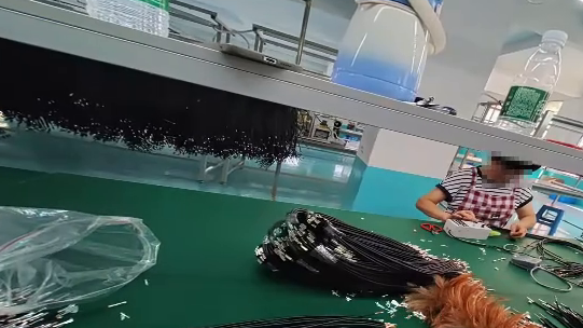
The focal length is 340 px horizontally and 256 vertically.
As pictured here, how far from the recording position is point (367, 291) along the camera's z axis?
25.07 inches

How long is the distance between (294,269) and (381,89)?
45.1 centimetres

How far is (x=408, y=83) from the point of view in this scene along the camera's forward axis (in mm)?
476

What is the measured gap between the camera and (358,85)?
1.581ft

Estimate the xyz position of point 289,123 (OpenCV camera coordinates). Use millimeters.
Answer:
(8, -283, 2078)

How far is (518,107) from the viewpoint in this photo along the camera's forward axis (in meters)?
0.435

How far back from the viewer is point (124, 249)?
759mm

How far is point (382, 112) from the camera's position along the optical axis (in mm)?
419

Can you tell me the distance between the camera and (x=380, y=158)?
1.999 metres

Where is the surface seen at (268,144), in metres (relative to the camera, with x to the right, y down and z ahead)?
(-0.100, -0.128, 2.039)

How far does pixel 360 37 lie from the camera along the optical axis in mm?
469

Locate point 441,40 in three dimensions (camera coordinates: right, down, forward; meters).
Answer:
(0.193, -0.215, 0.462)

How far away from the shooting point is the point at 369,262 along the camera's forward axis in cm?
56.9
